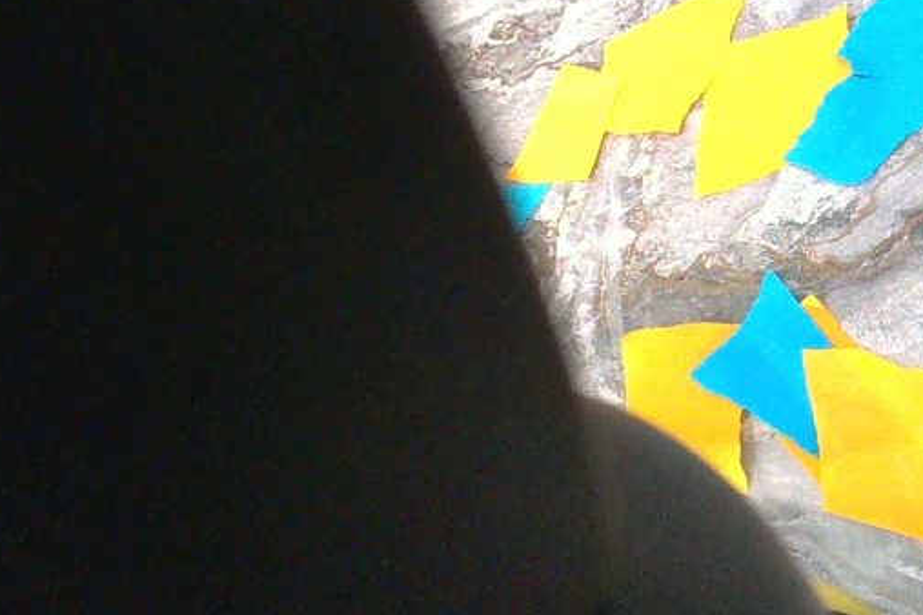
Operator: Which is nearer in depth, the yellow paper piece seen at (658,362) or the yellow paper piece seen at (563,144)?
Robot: The yellow paper piece seen at (658,362).
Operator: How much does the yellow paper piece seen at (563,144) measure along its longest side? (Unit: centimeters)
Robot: Roughly 5.8 cm.
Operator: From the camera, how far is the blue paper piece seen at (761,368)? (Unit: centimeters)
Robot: Roughly 24.9 cm.
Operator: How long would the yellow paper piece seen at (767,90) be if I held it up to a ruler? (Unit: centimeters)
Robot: Roughly 7.9 cm.
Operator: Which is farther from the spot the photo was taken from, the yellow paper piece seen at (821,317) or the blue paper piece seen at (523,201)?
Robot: The blue paper piece.
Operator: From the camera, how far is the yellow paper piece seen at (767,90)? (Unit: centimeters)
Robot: Roughly 27.9 cm.
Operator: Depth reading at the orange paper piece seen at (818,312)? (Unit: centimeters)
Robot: Roughly 24.3 cm.
